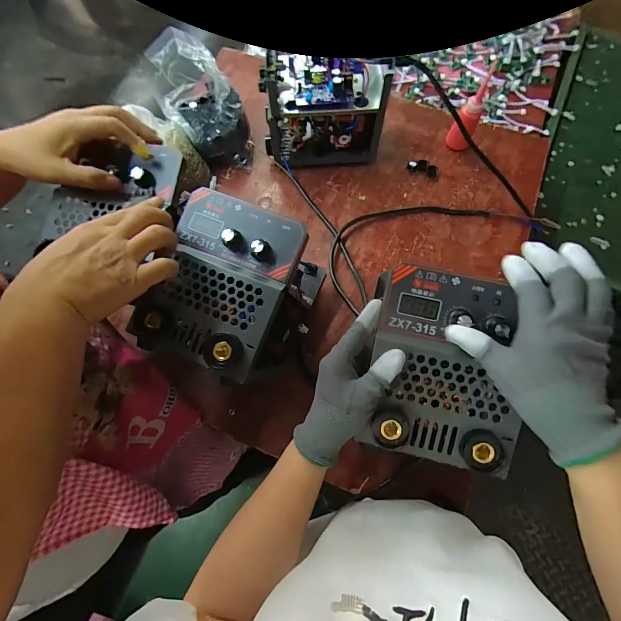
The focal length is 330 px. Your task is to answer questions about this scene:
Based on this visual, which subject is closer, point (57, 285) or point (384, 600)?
point (384, 600)

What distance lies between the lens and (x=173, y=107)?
0.664m

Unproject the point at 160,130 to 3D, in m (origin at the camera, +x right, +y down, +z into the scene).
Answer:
(-0.268, -0.321, 0.586)

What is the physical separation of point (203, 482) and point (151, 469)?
203mm

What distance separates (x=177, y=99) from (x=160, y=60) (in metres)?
0.065

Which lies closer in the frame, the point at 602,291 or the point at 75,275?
the point at 602,291

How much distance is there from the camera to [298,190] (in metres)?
0.675

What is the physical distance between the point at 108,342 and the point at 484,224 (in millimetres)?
675

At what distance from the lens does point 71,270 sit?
29.0cm

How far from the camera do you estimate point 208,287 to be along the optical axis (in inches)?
14.52

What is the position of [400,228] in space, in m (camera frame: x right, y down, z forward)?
(0.178, -0.162, 0.648)

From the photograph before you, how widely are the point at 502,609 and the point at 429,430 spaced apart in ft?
0.468

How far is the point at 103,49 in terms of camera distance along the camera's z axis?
1.020 meters

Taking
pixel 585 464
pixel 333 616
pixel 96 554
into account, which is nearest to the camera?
pixel 333 616

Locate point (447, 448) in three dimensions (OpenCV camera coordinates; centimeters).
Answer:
(13.6, 13.7, 32.5)

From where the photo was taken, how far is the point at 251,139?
732mm

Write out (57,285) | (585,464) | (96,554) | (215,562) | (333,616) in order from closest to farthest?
(333,616) < (585,464) < (57,285) < (215,562) < (96,554)

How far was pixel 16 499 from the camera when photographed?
23.3cm

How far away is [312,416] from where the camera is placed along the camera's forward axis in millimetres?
330

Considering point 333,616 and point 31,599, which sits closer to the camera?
point 333,616

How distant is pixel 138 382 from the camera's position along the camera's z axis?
0.429 meters

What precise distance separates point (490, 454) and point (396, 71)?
3.251ft

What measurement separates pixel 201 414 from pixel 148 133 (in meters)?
0.411
